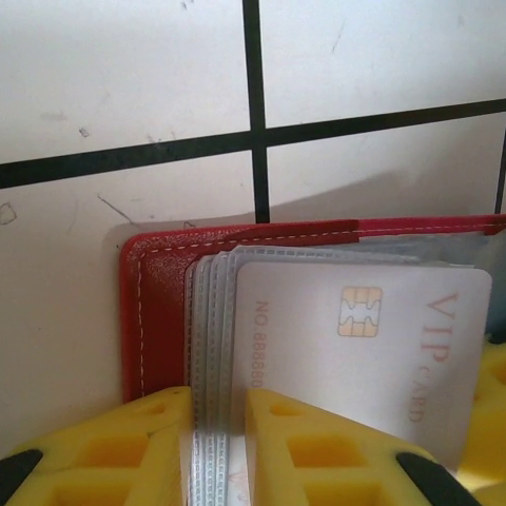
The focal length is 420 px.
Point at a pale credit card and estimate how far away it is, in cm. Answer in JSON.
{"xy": [376, 345], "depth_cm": 8.8}
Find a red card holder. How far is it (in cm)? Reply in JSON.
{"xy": [156, 258], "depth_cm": 8.2}
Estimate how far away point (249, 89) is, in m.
0.086
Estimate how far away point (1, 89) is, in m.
0.065
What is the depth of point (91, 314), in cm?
8.1
